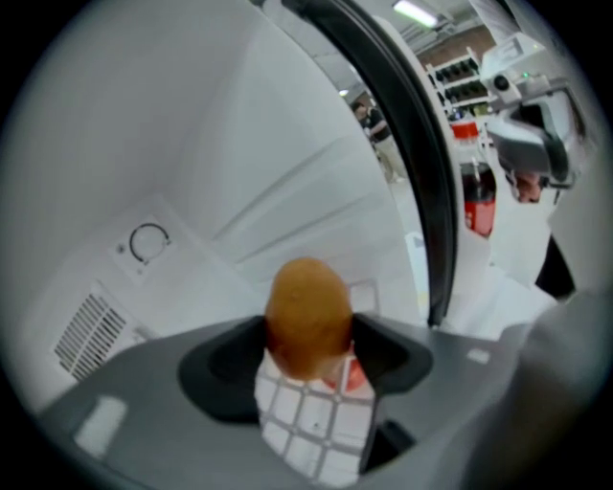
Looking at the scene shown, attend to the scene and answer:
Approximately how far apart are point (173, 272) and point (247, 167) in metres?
0.137

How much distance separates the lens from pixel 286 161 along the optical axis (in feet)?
0.289

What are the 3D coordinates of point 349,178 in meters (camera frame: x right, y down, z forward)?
(0.027, -0.043, 0.087)

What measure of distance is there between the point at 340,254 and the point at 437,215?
0.089m

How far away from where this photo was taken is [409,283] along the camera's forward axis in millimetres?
135

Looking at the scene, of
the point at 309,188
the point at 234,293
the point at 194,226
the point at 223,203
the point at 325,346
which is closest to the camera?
the point at 325,346

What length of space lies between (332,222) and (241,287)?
0.154m

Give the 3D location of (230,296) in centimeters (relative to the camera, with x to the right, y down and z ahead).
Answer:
(-10.0, 6.7, 16.9)

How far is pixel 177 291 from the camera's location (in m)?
0.121

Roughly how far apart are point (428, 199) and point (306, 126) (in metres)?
0.101

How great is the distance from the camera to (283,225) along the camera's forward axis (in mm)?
121

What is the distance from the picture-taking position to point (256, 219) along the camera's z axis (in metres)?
0.124

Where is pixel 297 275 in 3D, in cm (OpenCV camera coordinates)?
(-0.6, 1.9, 9.1)

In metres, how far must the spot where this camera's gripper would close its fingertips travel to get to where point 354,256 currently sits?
0.057

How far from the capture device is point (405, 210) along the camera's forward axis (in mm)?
98

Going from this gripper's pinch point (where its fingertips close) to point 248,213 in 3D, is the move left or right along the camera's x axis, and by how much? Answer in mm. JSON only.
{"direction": "left", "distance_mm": 60}

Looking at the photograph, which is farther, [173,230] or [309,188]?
[173,230]

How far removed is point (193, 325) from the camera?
122mm

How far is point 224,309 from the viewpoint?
0.157 meters

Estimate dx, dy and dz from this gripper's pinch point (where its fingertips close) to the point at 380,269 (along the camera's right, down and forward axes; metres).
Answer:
(0.062, -0.030, 0.018)

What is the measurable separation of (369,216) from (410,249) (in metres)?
0.053

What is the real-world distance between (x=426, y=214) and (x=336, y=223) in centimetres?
7.5

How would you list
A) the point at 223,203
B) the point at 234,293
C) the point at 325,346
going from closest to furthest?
the point at 325,346 → the point at 223,203 → the point at 234,293

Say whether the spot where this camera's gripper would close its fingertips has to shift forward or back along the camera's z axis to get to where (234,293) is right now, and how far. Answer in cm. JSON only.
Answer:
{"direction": "forward", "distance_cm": 6.4}

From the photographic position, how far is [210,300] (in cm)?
14.7

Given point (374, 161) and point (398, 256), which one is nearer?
point (374, 161)

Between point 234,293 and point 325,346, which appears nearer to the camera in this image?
point 325,346
